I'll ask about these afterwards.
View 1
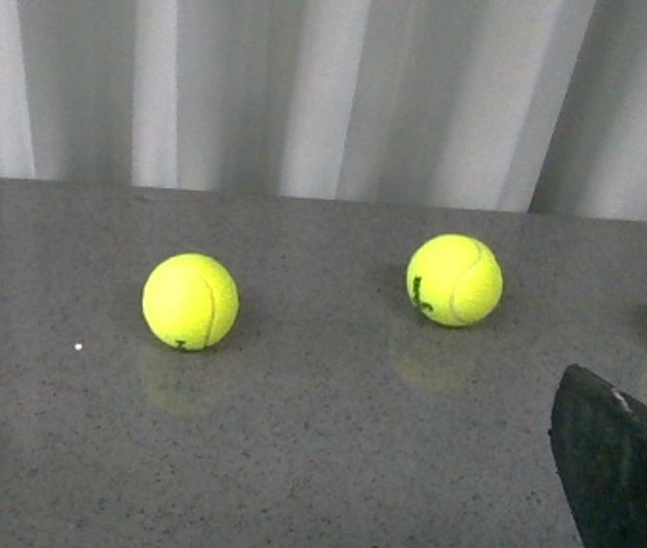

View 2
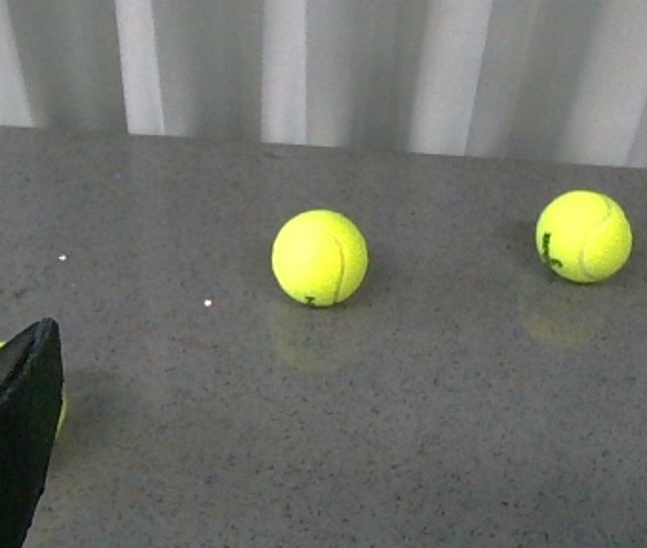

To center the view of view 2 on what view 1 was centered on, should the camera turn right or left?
right

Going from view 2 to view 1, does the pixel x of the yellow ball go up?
no

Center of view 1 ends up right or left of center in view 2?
right

